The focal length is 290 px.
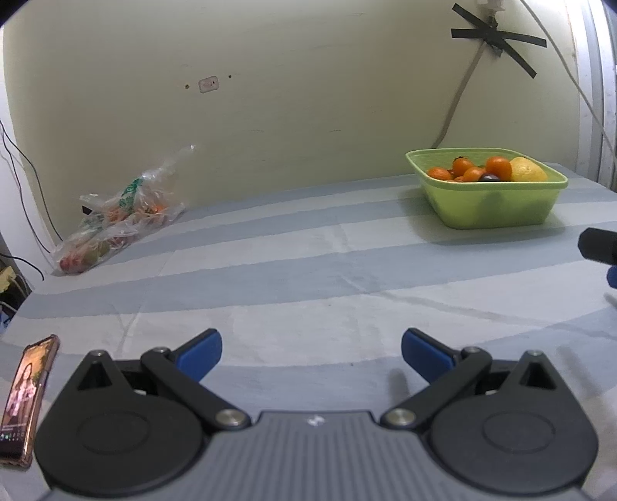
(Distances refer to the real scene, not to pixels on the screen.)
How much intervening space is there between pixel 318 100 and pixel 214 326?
38.3 centimetres

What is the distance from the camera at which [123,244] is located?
418mm

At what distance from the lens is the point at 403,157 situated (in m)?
0.466

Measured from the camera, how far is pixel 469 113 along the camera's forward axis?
40.9cm

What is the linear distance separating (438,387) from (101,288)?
0.407 metres

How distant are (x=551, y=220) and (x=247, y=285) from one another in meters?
0.346

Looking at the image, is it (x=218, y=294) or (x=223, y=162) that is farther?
(x=223, y=162)

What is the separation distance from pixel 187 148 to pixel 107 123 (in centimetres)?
20.0

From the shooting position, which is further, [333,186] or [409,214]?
[333,186]

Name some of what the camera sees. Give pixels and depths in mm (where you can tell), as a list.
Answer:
- yellow citrus fruit (527, 170): 230 mm
- clear plastic bag (116, 224)
- light green basket (498, 208): 240 mm
- dark plum (490, 177): 232 mm
- phone (27, 397)

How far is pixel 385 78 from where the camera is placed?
38.8 cm

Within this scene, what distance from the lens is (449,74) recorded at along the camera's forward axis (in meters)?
0.374

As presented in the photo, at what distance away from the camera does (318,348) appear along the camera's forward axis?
18.3 cm

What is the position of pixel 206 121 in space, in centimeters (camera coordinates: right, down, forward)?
(-18.8, -24.7, 42.7)

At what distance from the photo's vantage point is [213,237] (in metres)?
0.369

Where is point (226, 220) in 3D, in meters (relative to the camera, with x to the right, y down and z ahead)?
(-0.137, -0.069, 0.421)

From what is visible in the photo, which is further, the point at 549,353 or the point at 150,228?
the point at 150,228

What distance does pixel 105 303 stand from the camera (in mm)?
276
